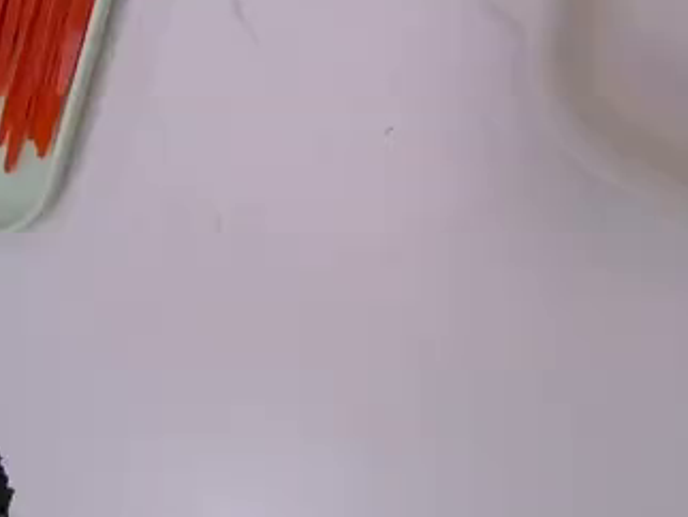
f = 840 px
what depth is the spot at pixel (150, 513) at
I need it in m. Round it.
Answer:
0.37 m
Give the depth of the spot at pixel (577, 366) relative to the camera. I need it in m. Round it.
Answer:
0.31 m
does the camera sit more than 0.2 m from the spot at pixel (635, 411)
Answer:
Yes
